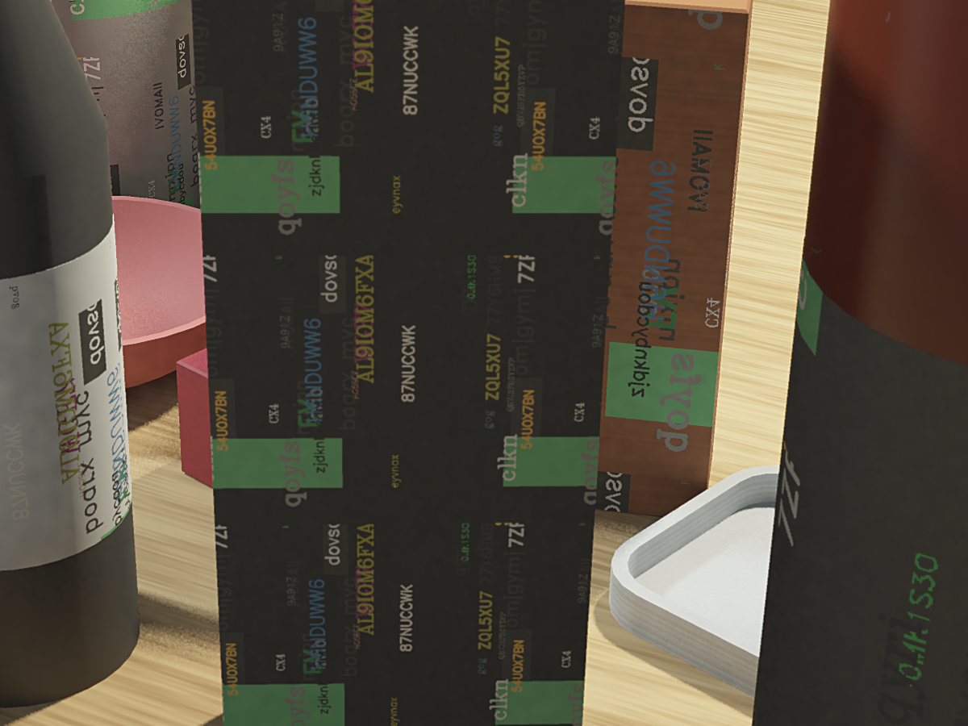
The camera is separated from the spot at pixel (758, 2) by 0.99 meters.
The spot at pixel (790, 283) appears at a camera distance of 0.72 meters.
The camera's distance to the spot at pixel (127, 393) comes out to 0.64 meters.
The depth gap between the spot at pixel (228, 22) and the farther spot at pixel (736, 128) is 0.18 meters.
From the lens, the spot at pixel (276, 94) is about 0.36 meters away.
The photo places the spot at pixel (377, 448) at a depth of 0.39 meters.
